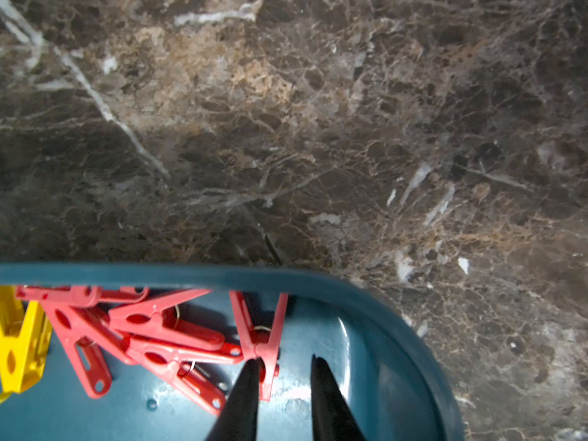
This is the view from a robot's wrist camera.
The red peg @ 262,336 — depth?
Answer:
Roughly 121mm
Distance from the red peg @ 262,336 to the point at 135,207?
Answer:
Roughly 92mm
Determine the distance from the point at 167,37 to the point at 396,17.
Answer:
Roughly 118mm
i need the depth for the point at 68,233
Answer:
Roughly 129mm
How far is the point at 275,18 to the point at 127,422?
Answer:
Roughly 215mm
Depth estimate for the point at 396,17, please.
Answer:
Roughly 130mm
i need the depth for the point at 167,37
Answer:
Roughly 128mm
